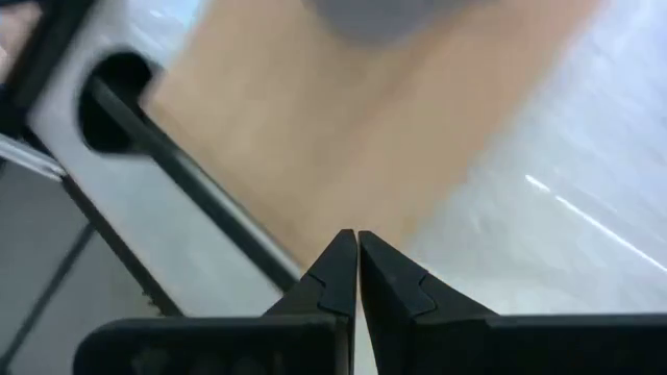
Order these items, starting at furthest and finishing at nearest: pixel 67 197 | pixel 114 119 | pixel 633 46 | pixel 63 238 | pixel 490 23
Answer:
1. pixel 63 238
2. pixel 67 197
3. pixel 633 46
4. pixel 114 119
5. pixel 490 23

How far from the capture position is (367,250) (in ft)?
0.298

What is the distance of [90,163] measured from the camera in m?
0.455

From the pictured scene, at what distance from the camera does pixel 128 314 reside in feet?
4.825

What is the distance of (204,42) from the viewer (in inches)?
8.89

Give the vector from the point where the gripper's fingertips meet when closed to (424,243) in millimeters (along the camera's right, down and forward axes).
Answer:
(75, 33, 202)

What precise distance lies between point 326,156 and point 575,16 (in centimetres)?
13.6

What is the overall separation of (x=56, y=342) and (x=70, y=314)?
0.156 metres

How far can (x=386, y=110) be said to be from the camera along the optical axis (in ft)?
0.595

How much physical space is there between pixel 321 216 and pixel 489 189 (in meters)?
0.180

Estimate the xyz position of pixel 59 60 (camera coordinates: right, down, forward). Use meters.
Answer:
(-0.391, -0.183, 0.482)

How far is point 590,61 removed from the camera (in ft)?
0.911

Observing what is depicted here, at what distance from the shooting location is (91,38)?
0.467 meters

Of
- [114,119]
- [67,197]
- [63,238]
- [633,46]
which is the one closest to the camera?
[114,119]

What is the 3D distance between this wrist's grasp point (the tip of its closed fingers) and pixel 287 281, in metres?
0.062

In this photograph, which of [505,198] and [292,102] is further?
[505,198]

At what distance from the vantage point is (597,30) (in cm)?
27.7

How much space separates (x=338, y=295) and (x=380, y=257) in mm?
23

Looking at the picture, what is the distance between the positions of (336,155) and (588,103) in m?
0.232

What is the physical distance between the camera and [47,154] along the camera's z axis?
1.585 feet

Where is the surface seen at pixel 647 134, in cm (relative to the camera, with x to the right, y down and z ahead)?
(24.8, -4.1, 26.2)

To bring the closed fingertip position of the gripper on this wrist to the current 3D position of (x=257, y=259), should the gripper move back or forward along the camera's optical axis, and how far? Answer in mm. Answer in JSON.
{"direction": "forward", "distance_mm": 54}

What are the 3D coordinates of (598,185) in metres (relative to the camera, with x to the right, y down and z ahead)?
(0.216, -0.001, 0.270)

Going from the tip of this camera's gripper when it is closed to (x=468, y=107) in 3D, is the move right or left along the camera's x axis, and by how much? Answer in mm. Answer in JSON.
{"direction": "right", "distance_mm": 57}

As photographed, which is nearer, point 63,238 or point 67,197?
point 67,197

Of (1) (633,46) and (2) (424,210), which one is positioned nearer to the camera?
(2) (424,210)

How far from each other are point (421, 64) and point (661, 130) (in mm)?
225
